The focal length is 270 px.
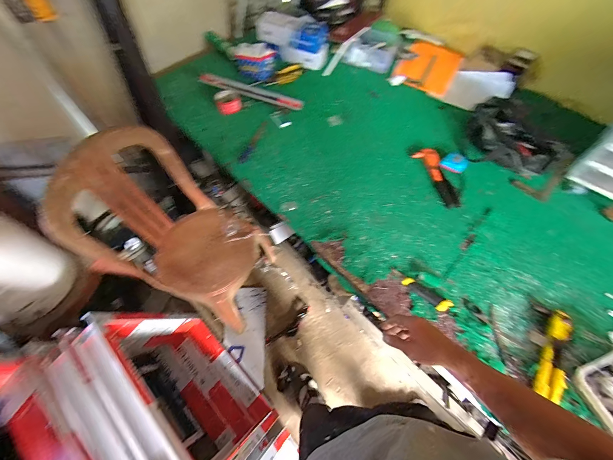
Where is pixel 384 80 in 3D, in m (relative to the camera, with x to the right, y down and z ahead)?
(0.339, -0.646, 1.164)

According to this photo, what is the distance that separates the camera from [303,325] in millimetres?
1330

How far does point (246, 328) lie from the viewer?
4.258ft

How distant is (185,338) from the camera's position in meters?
1.22

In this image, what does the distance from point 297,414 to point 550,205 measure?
1.24 metres

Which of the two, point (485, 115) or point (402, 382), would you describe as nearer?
point (485, 115)

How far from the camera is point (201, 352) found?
47.78 inches

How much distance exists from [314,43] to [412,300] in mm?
1073

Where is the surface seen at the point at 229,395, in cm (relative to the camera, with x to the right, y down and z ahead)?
(-33.0, 70.8, 114.9)

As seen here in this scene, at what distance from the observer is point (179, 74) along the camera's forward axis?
1.11 metres

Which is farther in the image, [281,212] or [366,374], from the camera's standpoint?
[366,374]

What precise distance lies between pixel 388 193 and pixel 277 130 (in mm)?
488

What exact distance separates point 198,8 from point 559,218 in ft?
5.27

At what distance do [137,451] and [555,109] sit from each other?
5.797 feet

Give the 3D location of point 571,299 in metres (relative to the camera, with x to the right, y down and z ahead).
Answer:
(0.740, 0.194, 0.752)

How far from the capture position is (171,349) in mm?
1193

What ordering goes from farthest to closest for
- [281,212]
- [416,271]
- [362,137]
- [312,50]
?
[312,50] → [362,137] → [281,212] → [416,271]

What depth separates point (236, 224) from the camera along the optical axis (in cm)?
109.3

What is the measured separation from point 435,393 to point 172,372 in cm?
113.3

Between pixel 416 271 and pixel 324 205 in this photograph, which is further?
pixel 324 205

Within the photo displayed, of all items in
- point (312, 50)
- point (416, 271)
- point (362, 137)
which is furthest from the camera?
point (312, 50)

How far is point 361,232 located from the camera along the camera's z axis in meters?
0.83

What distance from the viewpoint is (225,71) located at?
45.04 inches
